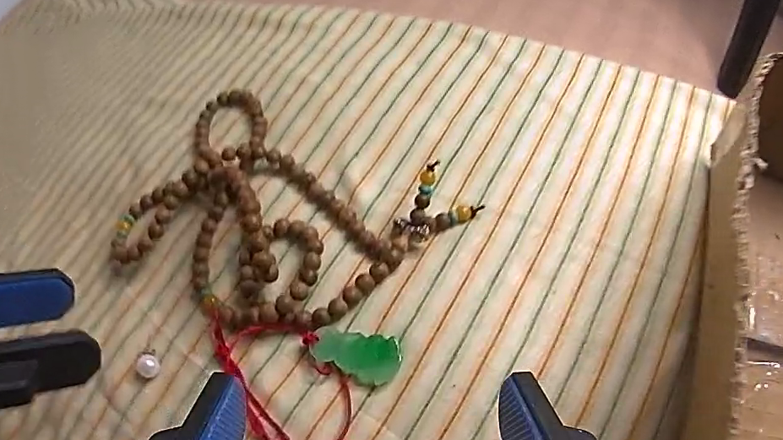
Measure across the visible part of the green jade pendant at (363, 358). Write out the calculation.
Actual span ~ 3.0 cm
Endpoints: (310, 353), (400, 363)
Apparent span = sqrt((400 - 310)**2 + (363 - 353)**2) = 91 px
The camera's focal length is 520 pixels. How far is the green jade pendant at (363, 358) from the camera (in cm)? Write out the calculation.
Depth = focal length * actual span / apparent span = 520 * 3.0 / 91 = 17.1 cm
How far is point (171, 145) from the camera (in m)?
0.23
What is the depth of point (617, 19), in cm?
23.9
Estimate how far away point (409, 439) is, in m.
0.16
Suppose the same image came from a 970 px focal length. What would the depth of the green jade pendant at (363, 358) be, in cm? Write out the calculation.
Depth = focal length * actual span / apparent span = 970 * 3.0 / 91 = 32.0 cm
